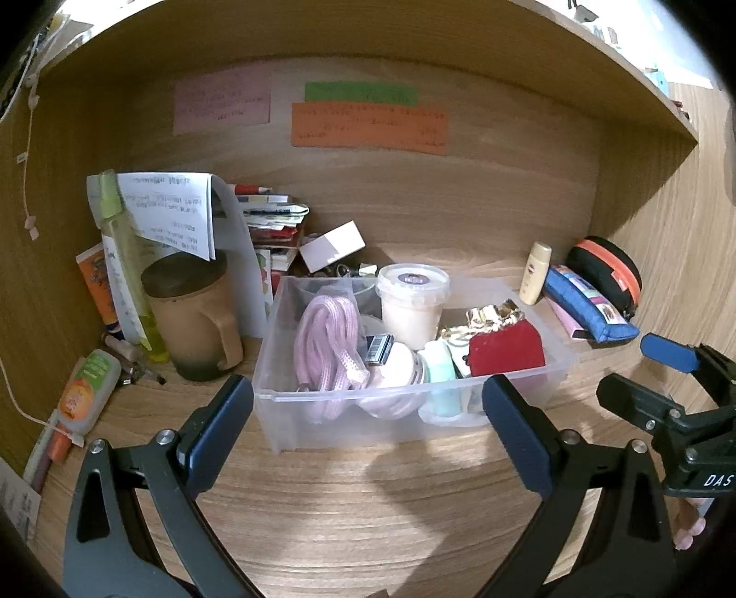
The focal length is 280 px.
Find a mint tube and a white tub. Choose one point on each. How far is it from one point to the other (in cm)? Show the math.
Mint tube: at (439, 368), depth ≈ 23.0 cm
White tub: at (412, 298), depth ≈ 22.8 cm
Gap in the image plane ≈ 6.4 cm
Depth gap = 23.0 - 22.8 = 0.2 cm
Distance = √(gap in the image plane² + depth gap²) = √(6.4² + 0.2²) = 6.4 cm
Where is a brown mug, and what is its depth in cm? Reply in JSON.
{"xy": [194, 318], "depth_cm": 20.7}
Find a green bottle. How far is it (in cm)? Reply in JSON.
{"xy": [126, 267], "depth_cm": 20.0}
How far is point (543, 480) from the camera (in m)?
0.05
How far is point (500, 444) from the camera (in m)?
0.20
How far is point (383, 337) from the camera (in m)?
0.23
